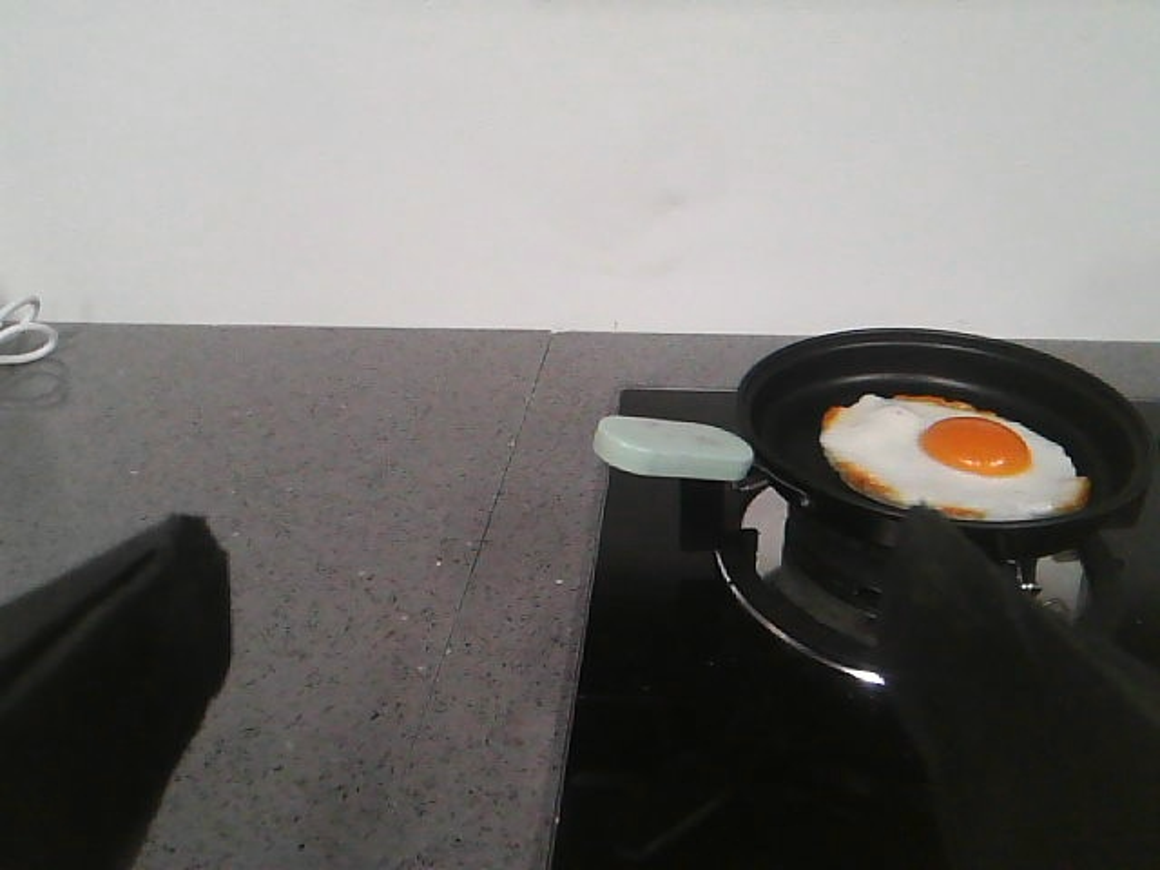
What depth does the camera see the round black pan at? No need to be exact.
Answer: 428 millimeters
Which is further off, the pale green handle or the fried egg?
Answer: the fried egg
What's the real length of the pale green handle, longest dimension? No need to be exact.
Answer: 62 millimeters
